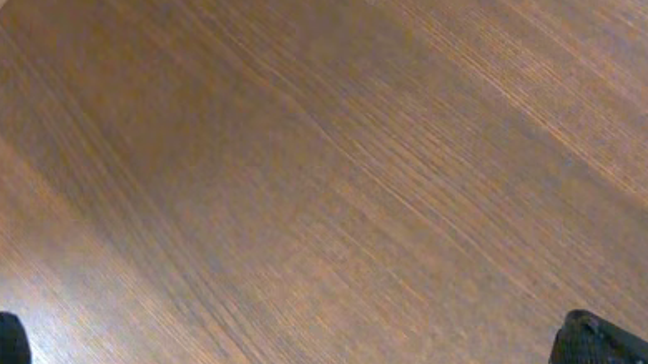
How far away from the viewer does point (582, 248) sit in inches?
15.17

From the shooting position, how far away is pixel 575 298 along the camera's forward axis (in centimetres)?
38.2

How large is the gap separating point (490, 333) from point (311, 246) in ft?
0.453

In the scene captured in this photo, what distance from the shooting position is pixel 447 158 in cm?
40.2

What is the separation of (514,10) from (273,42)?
18.8cm

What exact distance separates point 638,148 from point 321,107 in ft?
0.751

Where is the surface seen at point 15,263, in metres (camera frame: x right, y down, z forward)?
(-0.248, 0.066, 0.426)

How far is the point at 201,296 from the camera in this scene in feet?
1.337

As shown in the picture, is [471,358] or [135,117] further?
[135,117]

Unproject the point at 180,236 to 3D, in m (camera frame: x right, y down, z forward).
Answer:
(-0.111, 0.042, 0.415)

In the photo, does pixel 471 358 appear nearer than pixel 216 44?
Yes

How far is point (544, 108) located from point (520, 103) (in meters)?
0.017

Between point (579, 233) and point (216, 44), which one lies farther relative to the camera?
point (216, 44)

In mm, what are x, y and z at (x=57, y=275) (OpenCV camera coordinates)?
(-211, 74, 421)

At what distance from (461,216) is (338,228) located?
0.089 m

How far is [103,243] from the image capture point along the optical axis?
421mm

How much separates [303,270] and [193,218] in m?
0.094

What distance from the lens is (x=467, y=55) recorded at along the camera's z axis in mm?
410

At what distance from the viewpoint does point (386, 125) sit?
0.410m

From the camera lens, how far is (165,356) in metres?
0.405

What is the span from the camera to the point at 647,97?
0.394 m
